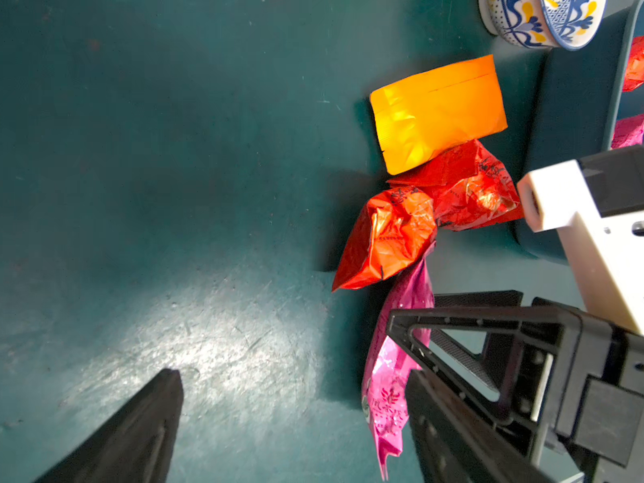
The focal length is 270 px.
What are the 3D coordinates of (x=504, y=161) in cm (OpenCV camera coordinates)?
(18.0, -7.5, 28.6)

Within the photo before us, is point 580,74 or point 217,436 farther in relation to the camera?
point 580,74

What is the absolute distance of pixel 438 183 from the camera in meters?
0.188

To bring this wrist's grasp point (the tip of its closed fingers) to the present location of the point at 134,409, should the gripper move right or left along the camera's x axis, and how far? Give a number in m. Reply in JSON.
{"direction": "left", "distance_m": 0.041}

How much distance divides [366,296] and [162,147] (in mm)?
159

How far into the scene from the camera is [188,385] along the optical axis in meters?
0.144

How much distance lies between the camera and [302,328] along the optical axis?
180 mm

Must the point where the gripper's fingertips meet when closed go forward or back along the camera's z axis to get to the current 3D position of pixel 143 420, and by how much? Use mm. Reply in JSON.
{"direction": "back", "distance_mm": 29}

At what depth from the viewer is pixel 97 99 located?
4.30 inches

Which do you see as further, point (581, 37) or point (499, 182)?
point (581, 37)

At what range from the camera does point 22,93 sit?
0.314ft

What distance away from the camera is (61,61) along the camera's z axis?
0.101 metres

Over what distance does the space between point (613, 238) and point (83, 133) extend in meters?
0.238

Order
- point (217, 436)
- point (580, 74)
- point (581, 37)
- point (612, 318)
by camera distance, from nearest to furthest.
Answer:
point (612, 318) → point (217, 436) → point (581, 37) → point (580, 74)

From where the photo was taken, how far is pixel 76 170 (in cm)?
10.8

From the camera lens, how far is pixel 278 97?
15.4cm

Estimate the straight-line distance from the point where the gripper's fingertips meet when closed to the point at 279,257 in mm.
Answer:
82

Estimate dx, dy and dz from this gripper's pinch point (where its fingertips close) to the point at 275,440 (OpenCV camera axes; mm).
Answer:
(-22, 73, 81)

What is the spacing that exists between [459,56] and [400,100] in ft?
0.307

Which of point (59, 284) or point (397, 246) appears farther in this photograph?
point (397, 246)

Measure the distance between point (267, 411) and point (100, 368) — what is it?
0.322 ft

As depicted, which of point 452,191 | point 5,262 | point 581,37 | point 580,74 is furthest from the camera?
point 580,74

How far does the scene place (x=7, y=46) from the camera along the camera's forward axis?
0.092 metres

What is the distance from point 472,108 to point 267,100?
151mm

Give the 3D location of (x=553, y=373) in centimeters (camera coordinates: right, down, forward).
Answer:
(9.3, 5.0, 12.0)

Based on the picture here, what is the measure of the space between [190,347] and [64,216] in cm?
8.4

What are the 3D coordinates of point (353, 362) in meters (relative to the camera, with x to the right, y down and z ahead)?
(0.023, 0.085, 0.207)
